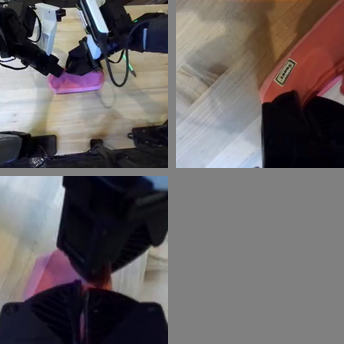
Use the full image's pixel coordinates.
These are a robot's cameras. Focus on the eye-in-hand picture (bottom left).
distance camera the spot at (49, 188)
No need to be exact.
Answer: about 0.38m
Which is the more distant of the spot at (1, 177) and the spot at (4, 266)?
Answer: the spot at (1, 177)
Between the spot at (49, 188) and the spot at (49, 230), how far is it? No need to be exact.
Answer: about 0.06m
Where along the depth axis is the spot at (114, 190), counting from the camera? No need to be exact.
Answer: about 0.14m
